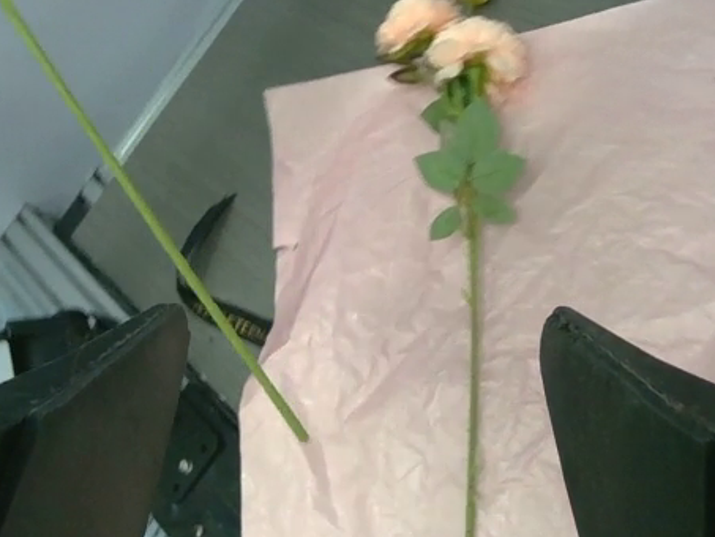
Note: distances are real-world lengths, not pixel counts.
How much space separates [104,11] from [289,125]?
0.271 m

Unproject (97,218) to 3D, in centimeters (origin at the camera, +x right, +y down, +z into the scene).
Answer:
(-27.8, -5.3, 73.1)

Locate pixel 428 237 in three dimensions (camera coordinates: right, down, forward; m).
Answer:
(0.057, -0.025, 0.543)

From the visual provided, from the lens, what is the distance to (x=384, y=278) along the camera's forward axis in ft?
1.781

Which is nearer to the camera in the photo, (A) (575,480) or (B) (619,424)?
(B) (619,424)

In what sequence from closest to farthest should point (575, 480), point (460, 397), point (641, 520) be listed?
point (641, 520) → point (575, 480) → point (460, 397)

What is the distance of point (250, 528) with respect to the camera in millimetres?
526

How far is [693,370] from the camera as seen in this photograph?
0.435 metres

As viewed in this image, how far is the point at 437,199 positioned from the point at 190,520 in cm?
32.9

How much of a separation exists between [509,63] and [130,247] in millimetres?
412

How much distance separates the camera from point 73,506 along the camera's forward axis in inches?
3.80

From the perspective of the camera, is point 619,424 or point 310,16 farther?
point 310,16

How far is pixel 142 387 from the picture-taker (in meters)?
0.124

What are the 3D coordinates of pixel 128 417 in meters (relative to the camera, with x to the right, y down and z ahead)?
(-0.038, 0.025, 0.117)

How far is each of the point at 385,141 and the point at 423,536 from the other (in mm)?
316

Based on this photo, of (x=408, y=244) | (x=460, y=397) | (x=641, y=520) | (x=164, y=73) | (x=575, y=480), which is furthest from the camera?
(x=164, y=73)

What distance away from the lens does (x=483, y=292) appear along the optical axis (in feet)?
1.674

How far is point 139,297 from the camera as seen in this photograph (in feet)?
2.198

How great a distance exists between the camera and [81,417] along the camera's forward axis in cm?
9.9

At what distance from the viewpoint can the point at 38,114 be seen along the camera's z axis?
74.9cm

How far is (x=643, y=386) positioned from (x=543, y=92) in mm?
484

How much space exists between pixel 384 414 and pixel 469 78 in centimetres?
27.2

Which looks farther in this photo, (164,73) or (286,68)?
(164,73)
